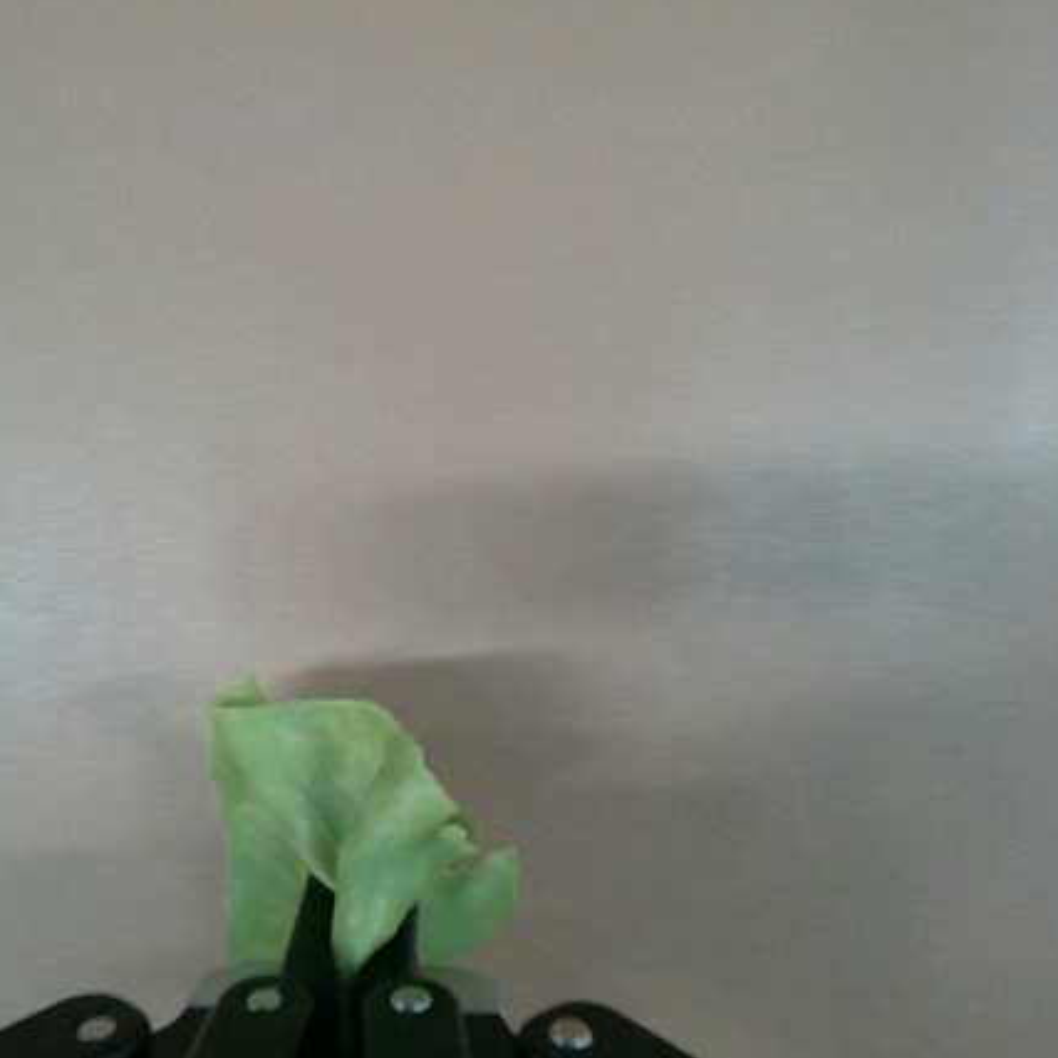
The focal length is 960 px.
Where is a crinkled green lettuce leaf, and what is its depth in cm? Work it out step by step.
Position in the image: (340, 833)
Endpoints: (364, 702), (364, 962)
Apparent size = 962 - 702 = 260 px
True size ~ 3.8 cm
Distance from the camera = focal length * true size / apparent size = 960 * 3.8 / 260 = 14.0 cm
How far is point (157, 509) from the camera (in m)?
0.197
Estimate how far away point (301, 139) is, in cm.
19.6
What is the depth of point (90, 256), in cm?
19.5
